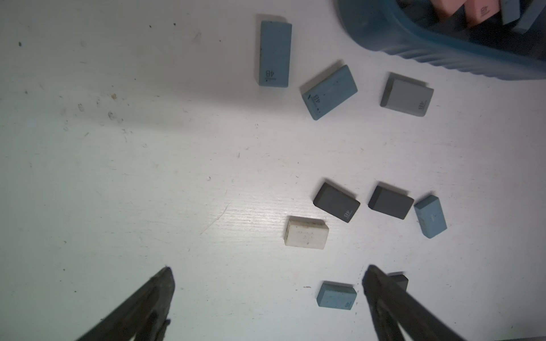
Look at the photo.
[request] Need the black eraser near (332, 200)'s length. (in cm) Digits only.
[reply] 4.5
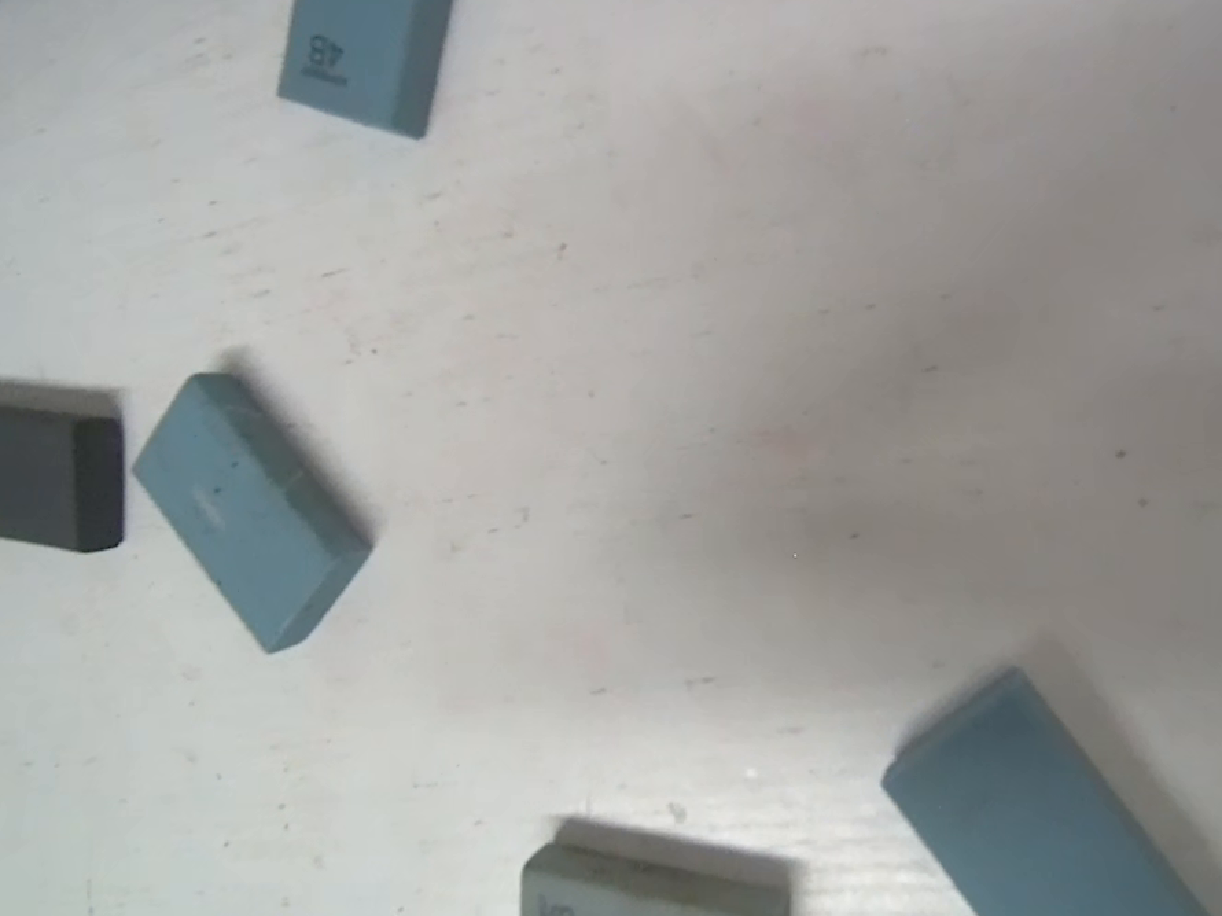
[request] Need the blue-grey eraser near (279, 548)'s length. (in cm) Digits only.
[reply] 4.6
